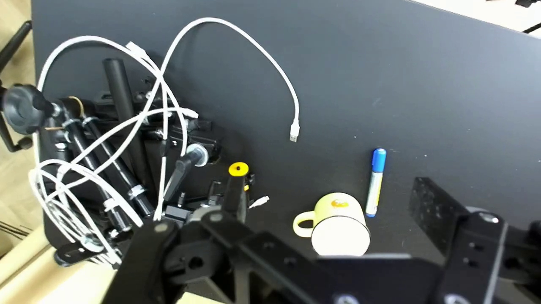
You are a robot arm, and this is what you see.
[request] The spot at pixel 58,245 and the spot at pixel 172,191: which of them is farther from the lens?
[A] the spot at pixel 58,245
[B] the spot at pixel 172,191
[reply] A
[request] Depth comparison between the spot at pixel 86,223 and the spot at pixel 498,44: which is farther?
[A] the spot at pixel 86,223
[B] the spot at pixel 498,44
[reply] A
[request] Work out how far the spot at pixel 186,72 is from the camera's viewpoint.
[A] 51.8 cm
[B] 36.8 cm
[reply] A
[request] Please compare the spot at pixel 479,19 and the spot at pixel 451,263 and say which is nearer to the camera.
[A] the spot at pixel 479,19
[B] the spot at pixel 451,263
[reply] B
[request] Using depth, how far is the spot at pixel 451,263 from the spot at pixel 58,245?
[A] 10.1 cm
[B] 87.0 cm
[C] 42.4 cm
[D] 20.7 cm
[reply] B
